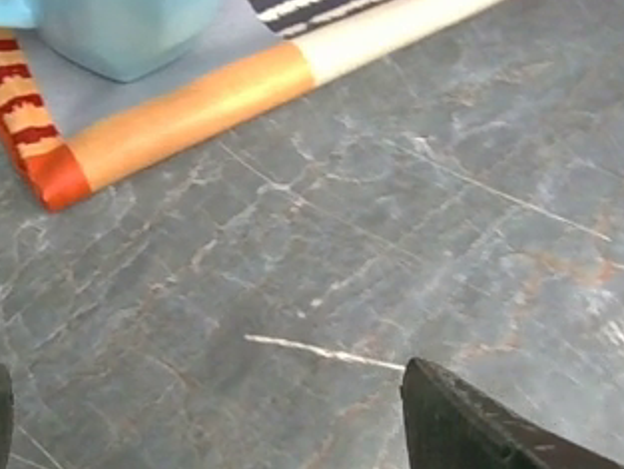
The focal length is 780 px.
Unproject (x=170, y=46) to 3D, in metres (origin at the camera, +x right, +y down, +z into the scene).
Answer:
(-0.048, -0.063, 0.266)

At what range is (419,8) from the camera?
1.036 feet

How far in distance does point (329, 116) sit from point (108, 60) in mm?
87

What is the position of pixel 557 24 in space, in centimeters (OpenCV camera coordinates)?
(10.0, -8.6, 34.3)

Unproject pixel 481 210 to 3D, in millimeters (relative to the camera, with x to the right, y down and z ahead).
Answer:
(63, -9, 305)

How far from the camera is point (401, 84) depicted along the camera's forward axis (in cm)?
31.7

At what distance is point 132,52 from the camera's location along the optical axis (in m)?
0.260

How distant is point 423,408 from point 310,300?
143mm

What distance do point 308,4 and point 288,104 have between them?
0.043 meters

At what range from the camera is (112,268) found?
26.6 cm

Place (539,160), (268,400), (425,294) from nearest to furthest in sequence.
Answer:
(268,400) → (425,294) → (539,160)

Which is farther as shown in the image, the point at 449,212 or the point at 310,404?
the point at 449,212

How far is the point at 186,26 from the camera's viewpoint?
260 millimetres

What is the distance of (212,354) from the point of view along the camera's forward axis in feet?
0.865

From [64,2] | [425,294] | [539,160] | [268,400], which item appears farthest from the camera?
[539,160]

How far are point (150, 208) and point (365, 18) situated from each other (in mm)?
111

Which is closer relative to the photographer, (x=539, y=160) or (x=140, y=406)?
(x=140, y=406)

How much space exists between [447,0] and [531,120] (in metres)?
0.057

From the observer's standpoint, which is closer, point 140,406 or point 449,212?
point 140,406

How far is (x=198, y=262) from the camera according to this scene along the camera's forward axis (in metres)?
0.274

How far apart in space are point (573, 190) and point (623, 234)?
0.025 metres

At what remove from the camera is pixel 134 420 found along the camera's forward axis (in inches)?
9.86

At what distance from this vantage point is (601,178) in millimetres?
321
